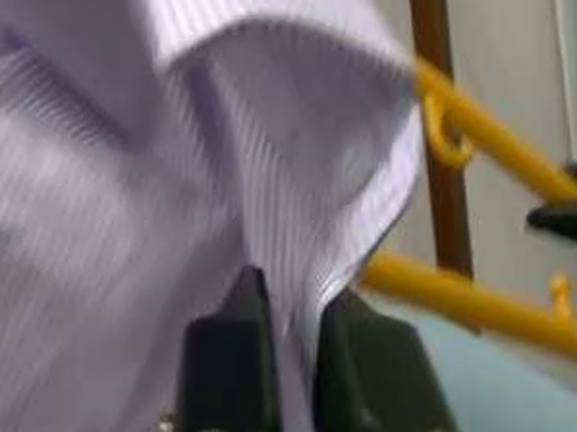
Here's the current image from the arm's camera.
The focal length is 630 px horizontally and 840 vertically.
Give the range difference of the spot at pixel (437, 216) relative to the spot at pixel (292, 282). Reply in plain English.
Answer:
The spot at pixel (437, 216) is 73.7 centimetres farther back.
